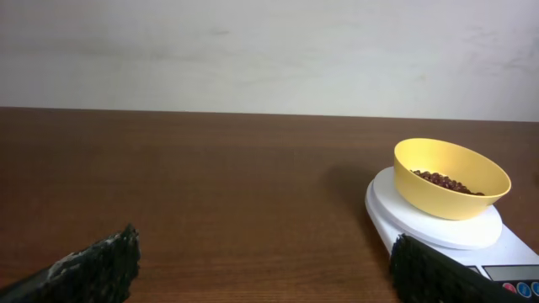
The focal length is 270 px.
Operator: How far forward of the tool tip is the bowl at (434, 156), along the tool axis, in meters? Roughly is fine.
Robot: 0.25 m
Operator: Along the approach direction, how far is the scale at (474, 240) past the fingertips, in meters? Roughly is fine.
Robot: 0.14 m
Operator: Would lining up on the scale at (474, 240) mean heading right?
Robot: yes
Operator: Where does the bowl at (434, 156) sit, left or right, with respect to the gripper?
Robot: right
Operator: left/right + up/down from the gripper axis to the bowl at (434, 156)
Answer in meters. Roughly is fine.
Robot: 0.22 m right; 0.09 m down
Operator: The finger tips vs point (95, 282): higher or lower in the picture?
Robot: higher
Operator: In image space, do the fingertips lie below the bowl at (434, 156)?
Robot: yes
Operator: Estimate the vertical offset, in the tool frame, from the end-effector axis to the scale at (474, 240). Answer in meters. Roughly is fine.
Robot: 0.14 m down
